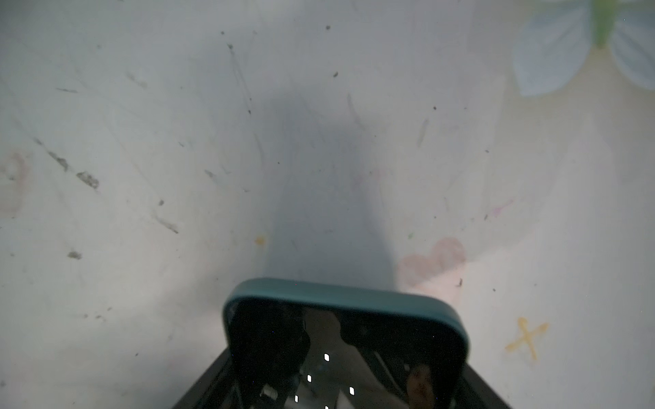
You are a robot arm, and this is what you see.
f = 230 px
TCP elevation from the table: 2 centimetres
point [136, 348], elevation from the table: 0 centimetres
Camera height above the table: 11 centimetres
